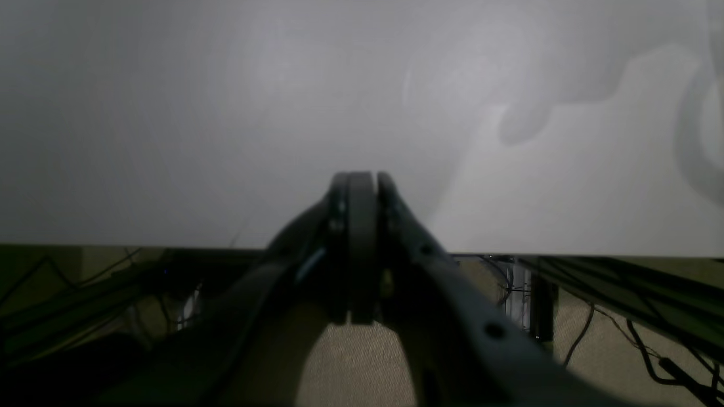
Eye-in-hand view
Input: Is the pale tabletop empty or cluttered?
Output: Empty
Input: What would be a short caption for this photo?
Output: Dark gripper over a bare tabletop
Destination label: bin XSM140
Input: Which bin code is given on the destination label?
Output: The destination label gives bin XSM140.
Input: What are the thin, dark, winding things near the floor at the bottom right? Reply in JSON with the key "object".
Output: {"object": "cables"}
Input: Is the white table located at 196,120 further away from the camera than pixel 614,339?
Output: No
Input: What's the distance to pixel 447,223 from the camera position? Tell me briefly.
Output: In camera coordinates, pixel 447,223 has a depth of 17.8 centimeters.
Input: Pixel 281,275 or pixel 621,65: which one is farther away from the camera? Answer in a sentence.
Output: As for pixel 281,275 and pixel 621,65, the farther away is pixel 621,65.
Input: Checking: how far is pixel 286,129 from my camera right now? Tell me briefly.
Output: Pixel 286,129 lies at roughly 18.0 centimeters from the camera.
